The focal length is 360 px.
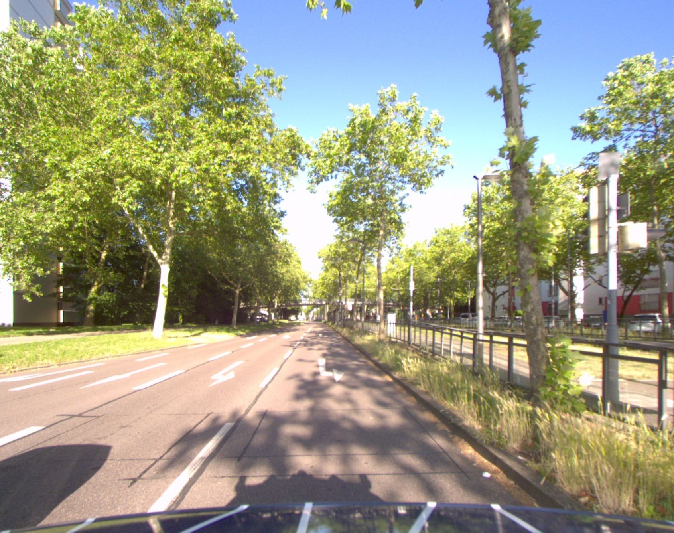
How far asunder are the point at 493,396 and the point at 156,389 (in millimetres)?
7646

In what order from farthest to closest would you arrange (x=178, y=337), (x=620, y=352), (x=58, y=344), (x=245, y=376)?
(x=178, y=337) > (x=58, y=344) > (x=245, y=376) > (x=620, y=352)

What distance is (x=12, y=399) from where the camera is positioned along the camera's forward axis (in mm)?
7350

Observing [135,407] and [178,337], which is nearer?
[135,407]

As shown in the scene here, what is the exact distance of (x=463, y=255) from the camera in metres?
41.1

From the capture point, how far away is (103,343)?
17204mm

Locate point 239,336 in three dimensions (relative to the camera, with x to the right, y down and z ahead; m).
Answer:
(-9.04, 6.30, 31.72)

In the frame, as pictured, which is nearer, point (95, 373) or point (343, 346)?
point (95, 373)

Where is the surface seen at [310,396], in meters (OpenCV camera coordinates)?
(-0.61, 2.74, 7.36)

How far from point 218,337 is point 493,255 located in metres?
25.0

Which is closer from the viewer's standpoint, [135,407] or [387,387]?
[135,407]

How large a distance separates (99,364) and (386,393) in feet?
40.0

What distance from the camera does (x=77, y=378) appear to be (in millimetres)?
10110

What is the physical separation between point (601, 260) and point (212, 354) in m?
15.2

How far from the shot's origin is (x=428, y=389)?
22.3 feet

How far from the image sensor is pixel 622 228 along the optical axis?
19.5ft

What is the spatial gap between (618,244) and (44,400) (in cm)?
1135

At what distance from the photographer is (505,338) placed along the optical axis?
2380cm

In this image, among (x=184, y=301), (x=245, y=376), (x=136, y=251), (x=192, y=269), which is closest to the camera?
(x=245, y=376)

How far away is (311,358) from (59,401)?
341 inches

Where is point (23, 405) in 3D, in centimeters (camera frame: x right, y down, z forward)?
(-663, 288, 677)

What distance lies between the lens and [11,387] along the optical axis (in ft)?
28.6

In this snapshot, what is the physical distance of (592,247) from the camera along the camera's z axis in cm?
625
